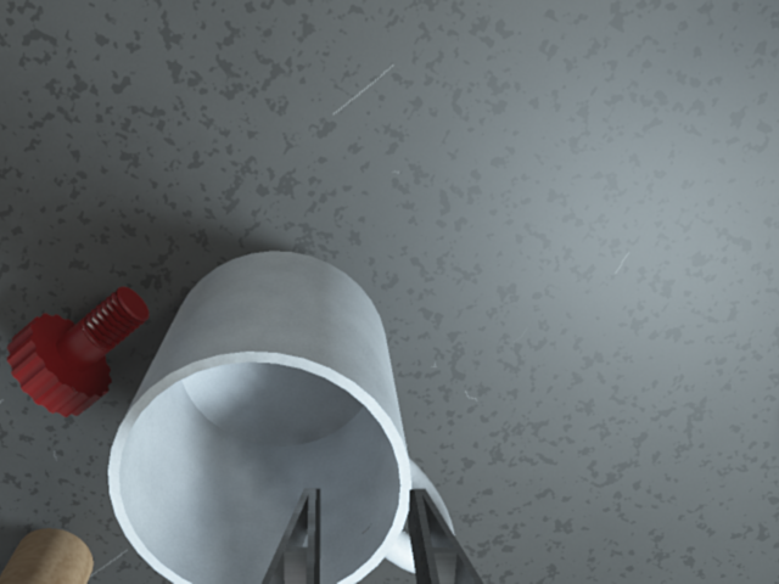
> In this wrist-cam shot, is the mug at (267, 428) right of the fingers? Yes or no?
No
> fingertips to the bolt at (74, 353), forward component along the tool axis only? Use inches.
3.3
> Along the gripper's pointing direction, would the mug at (267, 428) lie beyond a 2 in advance? Yes or no?
Yes
